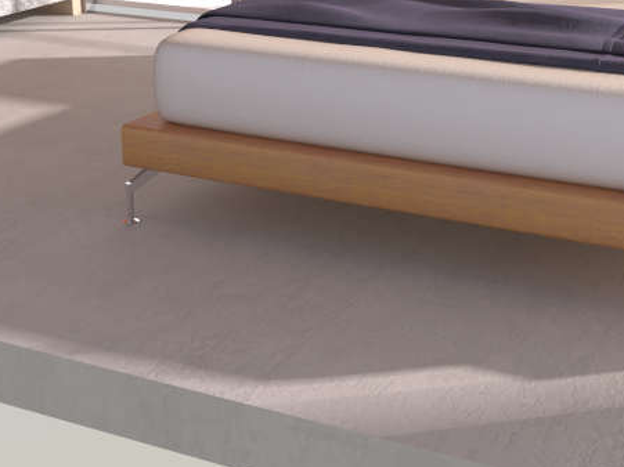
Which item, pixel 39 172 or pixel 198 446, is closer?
pixel 198 446

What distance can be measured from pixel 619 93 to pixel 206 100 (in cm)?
118

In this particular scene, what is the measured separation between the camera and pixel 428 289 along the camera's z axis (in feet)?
10.8

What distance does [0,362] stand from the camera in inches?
118

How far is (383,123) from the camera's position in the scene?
3.32 meters

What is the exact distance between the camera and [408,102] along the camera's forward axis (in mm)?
3269

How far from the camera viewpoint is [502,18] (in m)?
3.65

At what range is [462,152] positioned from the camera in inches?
128

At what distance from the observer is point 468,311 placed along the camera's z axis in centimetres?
317

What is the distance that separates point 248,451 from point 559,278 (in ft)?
3.65

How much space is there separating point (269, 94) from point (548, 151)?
31.7 inches

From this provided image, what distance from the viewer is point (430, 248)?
3.59m

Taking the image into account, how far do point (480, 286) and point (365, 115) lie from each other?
0.56 m

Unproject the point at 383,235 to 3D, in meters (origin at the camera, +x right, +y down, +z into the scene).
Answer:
(0.21, 0.01, 3.68)

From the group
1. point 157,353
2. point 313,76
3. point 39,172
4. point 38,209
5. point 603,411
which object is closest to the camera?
point 603,411

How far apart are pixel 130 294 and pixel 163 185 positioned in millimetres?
923

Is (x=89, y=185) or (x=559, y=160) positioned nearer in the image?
(x=559, y=160)

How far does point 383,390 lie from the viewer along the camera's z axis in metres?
2.76

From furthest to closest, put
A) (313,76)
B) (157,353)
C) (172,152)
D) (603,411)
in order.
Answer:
(172,152) → (313,76) → (157,353) → (603,411)

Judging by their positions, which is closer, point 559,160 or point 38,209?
point 559,160

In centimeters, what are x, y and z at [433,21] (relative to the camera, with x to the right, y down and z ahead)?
(36, -63, 369)

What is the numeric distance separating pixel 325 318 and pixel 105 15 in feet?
14.0

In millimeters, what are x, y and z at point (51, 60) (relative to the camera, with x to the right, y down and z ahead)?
(-1247, -831, 5878)
